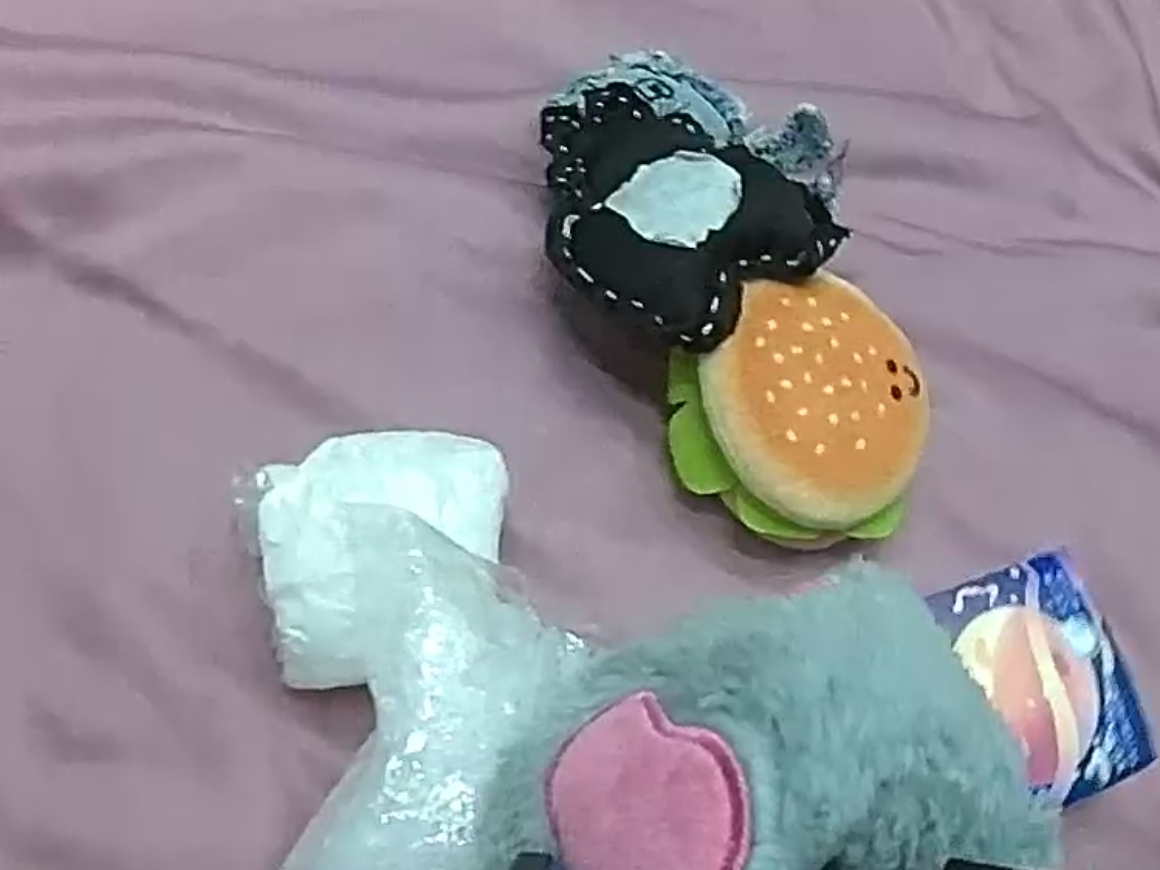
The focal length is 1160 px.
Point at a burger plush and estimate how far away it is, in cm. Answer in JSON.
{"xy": [816, 429], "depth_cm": 21.7}
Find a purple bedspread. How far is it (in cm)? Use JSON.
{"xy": [228, 42], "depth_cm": 24.9}
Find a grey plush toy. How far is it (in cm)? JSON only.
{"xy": [816, 723], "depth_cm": 14.2}
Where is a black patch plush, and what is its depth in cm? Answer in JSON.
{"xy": [677, 228], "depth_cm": 21.9}
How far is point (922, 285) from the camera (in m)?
0.278
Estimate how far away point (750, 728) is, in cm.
13.9
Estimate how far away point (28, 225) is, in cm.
21.5
